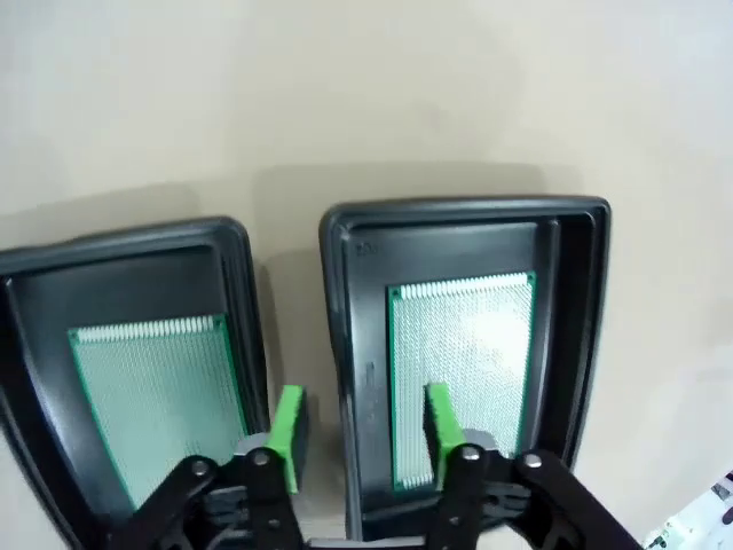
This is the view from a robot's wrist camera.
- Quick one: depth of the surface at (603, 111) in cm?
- 19.5 cm.
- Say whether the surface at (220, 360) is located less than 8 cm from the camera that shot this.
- Nope.
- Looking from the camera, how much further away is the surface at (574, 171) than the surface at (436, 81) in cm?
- 2.8 cm.
